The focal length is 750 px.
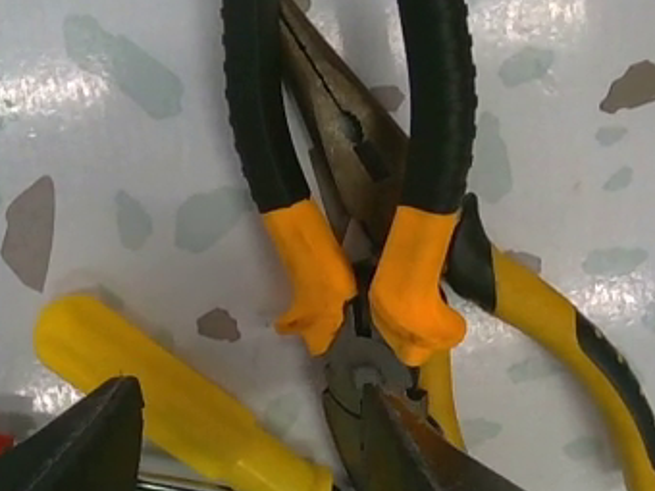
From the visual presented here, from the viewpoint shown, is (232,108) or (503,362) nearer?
(232,108)

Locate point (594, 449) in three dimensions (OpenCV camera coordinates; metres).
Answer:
(0.074, 0.057, 0.209)

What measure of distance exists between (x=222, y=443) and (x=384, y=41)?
10.3 centimetres

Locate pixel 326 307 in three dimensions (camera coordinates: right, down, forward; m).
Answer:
(0.000, 0.014, 0.172)

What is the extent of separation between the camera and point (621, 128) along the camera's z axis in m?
0.193

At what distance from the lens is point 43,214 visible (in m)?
0.175

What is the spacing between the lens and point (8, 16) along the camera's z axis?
166 millimetres

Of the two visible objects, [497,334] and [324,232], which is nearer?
[324,232]

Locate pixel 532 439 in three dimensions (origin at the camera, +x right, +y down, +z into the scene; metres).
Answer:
(0.056, 0.053, 0.206)

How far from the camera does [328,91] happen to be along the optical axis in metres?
0.171

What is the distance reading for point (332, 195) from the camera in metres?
0.183

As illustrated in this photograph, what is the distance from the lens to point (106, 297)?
181 mm

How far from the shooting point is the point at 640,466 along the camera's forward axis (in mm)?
193

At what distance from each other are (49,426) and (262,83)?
8.6cm

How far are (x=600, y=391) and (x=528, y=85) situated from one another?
7.8cm

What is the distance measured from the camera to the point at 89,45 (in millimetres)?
170

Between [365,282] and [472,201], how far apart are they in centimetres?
3.3

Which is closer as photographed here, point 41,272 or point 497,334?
point 41,272

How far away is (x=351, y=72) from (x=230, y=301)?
6.2 centimetres

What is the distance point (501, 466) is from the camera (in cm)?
20.6

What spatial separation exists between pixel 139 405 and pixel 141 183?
0.058 meters
